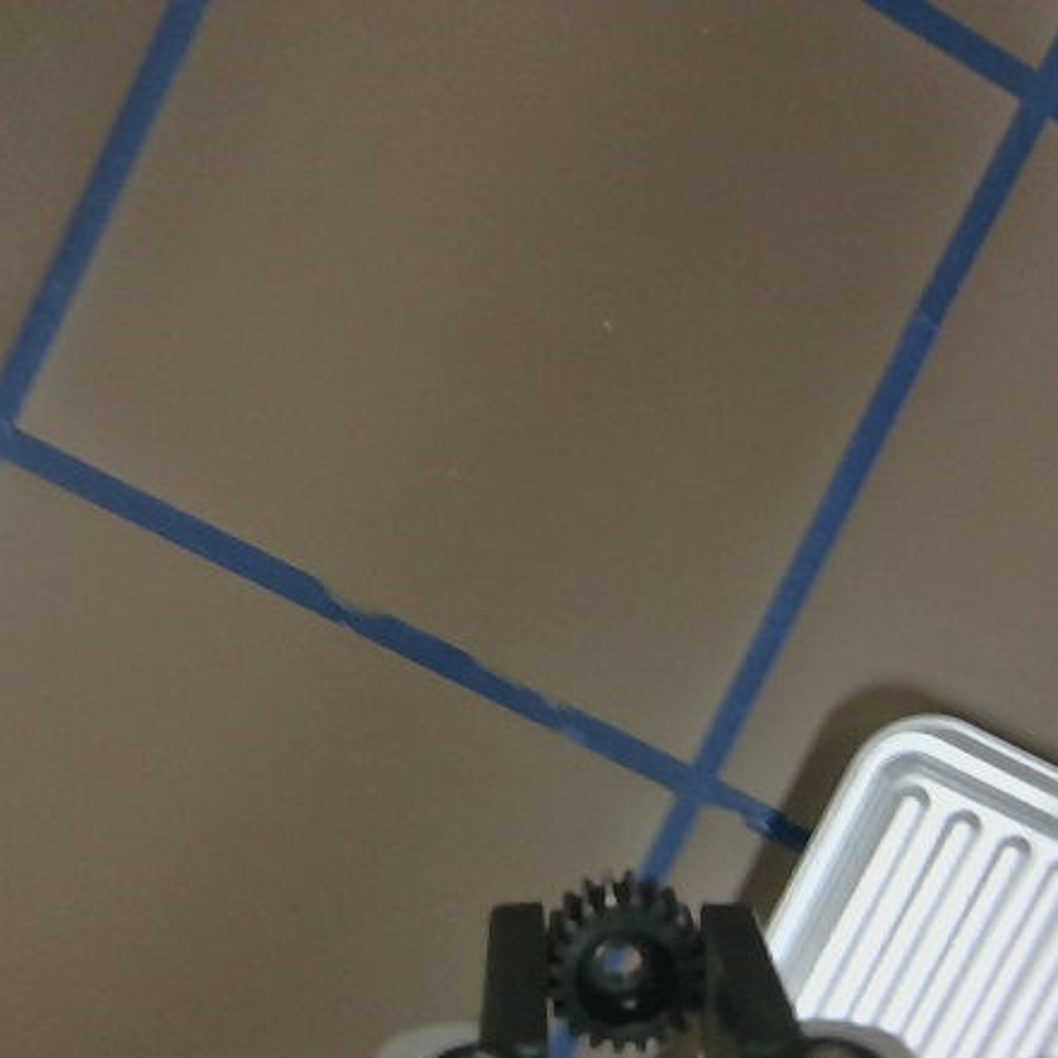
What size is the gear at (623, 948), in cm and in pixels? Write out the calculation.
Real size ≈ 2.1 cm
Endpoints: (618, 882), (632, 1044)
Apparent size = √((632 − 618)² + (1044 − 882)²) = 163 px
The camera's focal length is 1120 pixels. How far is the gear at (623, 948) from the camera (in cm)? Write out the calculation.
Depth = focal length × real size ÷ apparent size = 1120 × 2.1 ÷ 163 = 14.4 cm
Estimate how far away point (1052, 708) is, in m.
0.363
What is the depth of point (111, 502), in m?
0.334
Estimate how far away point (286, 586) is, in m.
0.341
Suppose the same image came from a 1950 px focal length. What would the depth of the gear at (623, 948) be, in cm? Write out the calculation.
Depth = focal length × real size ÷ apparent size = 1950 × 2.1 ÷ 163 = 25.1 cm
